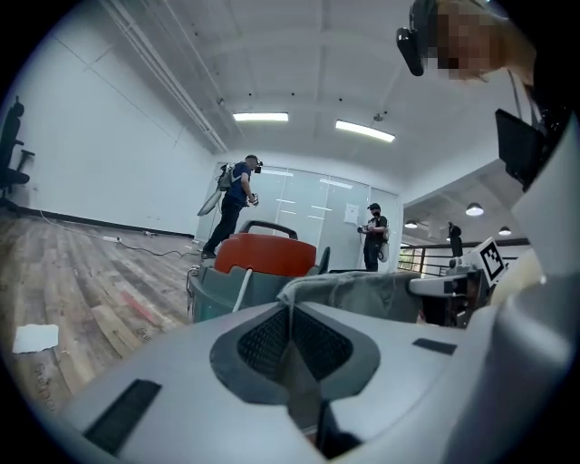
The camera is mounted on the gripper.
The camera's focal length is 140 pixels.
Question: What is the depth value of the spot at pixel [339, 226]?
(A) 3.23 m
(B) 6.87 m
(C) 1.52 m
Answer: A

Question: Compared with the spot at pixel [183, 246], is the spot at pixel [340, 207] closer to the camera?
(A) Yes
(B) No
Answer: B

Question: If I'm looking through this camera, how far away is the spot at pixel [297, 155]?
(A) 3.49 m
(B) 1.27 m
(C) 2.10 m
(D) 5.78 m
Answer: A

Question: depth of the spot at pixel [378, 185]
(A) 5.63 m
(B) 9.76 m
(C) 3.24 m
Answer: C

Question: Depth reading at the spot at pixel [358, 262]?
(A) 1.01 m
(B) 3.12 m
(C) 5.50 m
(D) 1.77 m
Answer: B

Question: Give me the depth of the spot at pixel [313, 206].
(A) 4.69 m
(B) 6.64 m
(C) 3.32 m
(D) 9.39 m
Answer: C

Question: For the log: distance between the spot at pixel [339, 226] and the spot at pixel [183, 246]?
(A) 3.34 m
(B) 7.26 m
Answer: A

